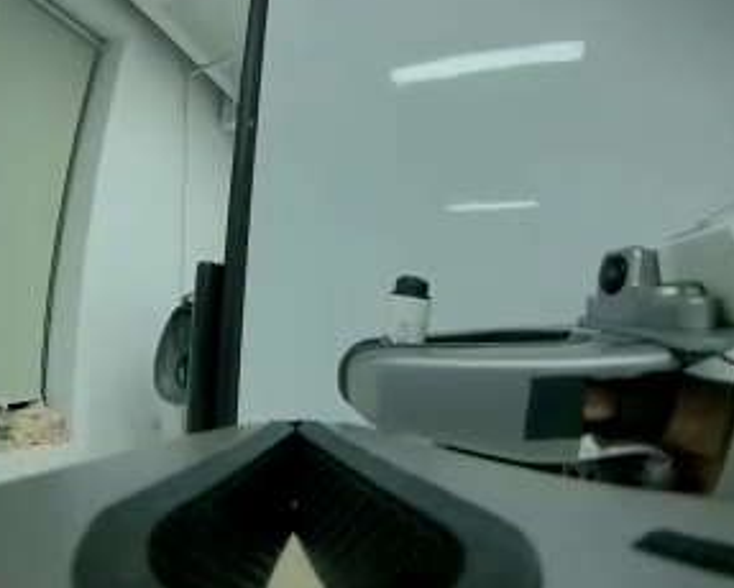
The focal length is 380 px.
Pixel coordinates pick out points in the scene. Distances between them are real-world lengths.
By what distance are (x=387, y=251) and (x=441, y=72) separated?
13.6cm

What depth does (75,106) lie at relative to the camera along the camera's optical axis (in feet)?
4.838

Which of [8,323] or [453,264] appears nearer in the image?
[453,264]

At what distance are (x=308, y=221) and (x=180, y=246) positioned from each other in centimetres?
227.7

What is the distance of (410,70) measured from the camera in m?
0.258

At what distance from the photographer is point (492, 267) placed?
24.2 cm

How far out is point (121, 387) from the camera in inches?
72.62

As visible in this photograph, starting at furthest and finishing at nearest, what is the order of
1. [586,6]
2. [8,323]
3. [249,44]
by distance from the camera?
1. [8,323]
2. [249,44]
3. [586,6]

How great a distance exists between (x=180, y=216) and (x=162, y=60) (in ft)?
3.265

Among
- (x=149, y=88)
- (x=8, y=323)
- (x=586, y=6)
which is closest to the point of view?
(x=586, y=6)

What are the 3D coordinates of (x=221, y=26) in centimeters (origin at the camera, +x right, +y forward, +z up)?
(-83.0, 185.9, 159.9)

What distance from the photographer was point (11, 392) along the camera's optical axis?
135.1 cm

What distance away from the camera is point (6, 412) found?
4.342 feet

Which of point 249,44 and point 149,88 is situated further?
point 149,88

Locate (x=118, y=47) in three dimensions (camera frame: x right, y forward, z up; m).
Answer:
(-1.301, 1.537, 1.320)

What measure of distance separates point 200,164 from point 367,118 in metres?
2.470

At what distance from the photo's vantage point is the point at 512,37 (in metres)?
0.239

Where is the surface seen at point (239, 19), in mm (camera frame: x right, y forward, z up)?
(-696, 1807, 1592)

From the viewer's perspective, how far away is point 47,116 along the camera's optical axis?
133.0cm

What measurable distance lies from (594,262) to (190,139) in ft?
8.366

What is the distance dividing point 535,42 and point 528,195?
115 millimetres

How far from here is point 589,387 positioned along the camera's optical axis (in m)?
0.103

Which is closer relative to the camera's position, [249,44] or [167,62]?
[249,44]
